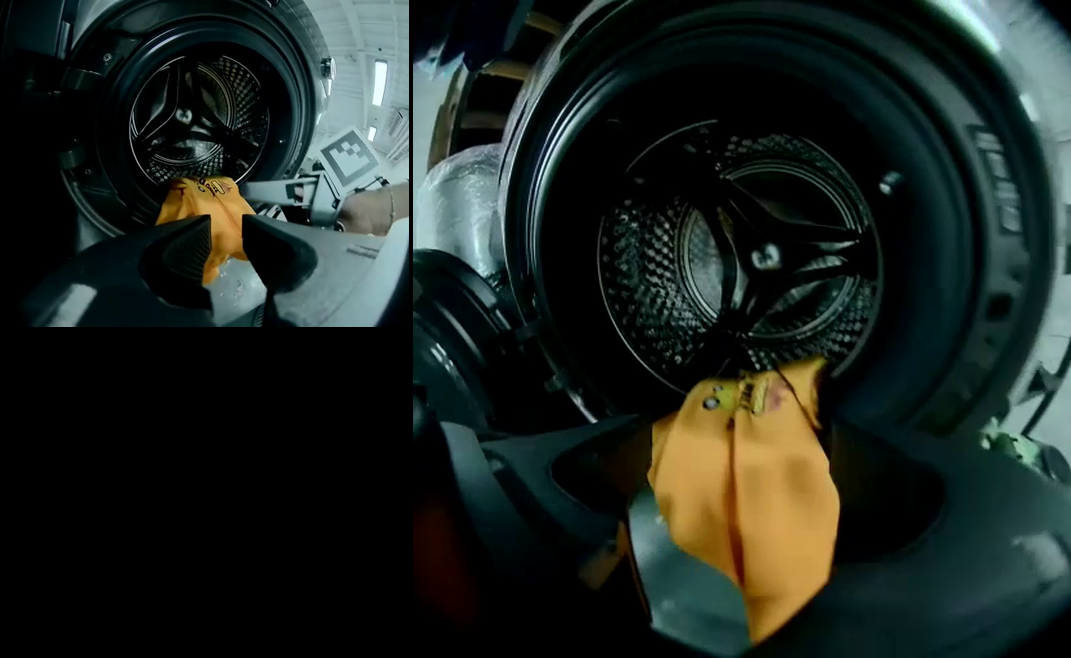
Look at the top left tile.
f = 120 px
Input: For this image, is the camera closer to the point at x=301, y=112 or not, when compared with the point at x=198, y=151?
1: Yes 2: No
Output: 1
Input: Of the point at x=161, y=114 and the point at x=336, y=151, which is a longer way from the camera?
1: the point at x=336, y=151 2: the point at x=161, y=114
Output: 2
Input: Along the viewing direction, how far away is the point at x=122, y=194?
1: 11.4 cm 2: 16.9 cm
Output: 2
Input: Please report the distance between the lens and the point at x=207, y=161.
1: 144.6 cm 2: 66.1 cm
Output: 2
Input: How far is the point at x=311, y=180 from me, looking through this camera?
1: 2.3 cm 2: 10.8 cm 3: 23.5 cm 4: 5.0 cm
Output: 2
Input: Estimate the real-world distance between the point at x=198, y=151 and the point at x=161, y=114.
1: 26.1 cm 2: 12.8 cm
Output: 1
